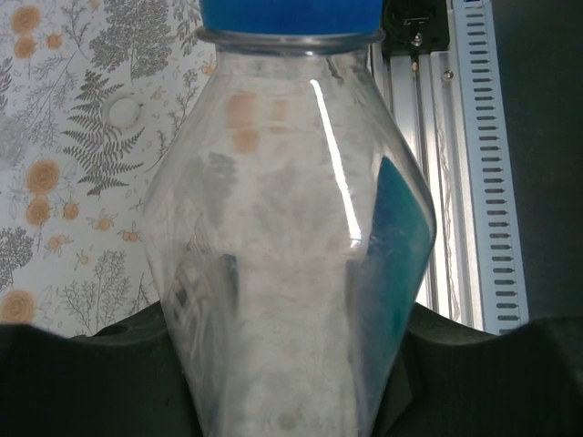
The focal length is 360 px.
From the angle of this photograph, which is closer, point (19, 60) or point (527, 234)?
point (527, 234)

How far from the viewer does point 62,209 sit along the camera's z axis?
0.392 m

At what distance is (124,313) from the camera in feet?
1.191

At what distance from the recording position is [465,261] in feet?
1.117

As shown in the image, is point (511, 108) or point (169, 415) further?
point (511, 108)

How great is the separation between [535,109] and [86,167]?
1.594 ft

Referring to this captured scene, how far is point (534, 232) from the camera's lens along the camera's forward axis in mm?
340

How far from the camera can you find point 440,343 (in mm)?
61

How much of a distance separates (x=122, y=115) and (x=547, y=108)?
0.458m

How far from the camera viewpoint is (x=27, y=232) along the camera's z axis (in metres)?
0.391

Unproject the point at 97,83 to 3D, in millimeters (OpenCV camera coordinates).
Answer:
(-227, -161, 419)

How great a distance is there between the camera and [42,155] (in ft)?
1.338

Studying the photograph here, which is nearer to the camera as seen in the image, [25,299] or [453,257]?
[453,257]

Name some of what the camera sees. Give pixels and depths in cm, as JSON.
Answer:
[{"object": "bottle", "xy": [291, 274], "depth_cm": 5.4}, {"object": "white cap", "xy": [123, 110], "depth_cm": 40.8}]

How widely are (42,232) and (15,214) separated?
41mm

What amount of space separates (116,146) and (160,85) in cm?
8.7

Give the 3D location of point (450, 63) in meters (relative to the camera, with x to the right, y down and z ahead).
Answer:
(0.175, -0.168, 0.380)

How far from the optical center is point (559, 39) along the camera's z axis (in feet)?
1.228
